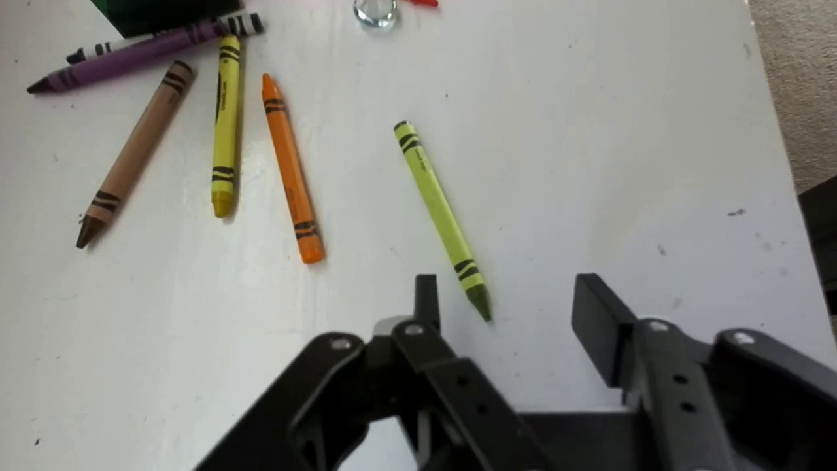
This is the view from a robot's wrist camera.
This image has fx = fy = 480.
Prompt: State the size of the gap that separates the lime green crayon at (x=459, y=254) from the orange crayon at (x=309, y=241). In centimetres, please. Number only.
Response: 4.3

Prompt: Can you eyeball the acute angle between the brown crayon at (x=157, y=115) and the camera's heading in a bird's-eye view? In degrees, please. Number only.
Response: 21

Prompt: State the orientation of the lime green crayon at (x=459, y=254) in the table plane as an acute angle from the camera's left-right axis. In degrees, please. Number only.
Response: 68

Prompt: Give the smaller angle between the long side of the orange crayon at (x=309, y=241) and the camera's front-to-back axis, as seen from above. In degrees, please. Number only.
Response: 16

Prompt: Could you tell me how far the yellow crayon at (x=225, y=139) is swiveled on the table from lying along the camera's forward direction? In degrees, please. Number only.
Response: 3

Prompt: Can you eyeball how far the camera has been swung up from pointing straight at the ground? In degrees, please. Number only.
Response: 18

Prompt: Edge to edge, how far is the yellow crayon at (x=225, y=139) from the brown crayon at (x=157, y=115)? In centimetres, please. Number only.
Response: 1.4

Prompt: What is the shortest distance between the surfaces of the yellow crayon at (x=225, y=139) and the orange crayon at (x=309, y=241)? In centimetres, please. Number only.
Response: 1.1

